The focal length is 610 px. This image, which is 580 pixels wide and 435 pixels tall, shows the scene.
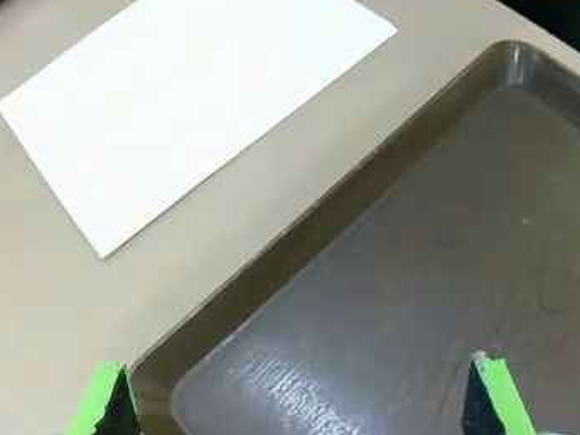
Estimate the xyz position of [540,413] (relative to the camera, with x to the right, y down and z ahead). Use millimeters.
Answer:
(151, 120, 335)

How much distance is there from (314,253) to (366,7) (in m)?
0.234

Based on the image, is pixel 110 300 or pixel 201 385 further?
pixel 110 300

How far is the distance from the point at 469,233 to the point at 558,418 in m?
0.136

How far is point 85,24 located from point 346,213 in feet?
1.088

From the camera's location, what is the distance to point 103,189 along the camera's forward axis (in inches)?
18.05

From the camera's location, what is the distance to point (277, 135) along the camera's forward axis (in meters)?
0.457

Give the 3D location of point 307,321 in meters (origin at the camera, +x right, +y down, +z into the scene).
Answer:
(0.011, 0.066, 0.385)

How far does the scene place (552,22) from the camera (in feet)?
2.467

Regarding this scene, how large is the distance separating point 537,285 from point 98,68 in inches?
15.92

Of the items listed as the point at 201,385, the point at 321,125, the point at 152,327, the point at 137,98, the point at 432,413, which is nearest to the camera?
the point at 432,413

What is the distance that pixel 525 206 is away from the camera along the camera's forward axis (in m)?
0.396

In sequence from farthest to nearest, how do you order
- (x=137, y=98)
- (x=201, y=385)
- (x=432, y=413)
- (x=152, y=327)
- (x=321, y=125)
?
(x=137, y=98) → (x=321, y=125) → (x=152, y=327) → (x=201, y=385) → (x=432, y=413)

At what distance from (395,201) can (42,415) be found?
11.31 inches

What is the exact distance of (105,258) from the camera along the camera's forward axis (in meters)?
0.433

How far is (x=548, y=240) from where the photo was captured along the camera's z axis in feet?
1.256

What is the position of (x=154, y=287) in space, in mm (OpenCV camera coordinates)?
(-95, 49, 418)

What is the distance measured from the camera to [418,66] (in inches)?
18.39

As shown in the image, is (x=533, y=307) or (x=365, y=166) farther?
(x=365, y=166)

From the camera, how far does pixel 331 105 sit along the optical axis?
462 millimetres

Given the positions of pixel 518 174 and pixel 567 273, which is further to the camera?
pixel 518 174

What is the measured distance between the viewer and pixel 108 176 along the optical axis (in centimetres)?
46.4

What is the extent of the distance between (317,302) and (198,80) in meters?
0.219
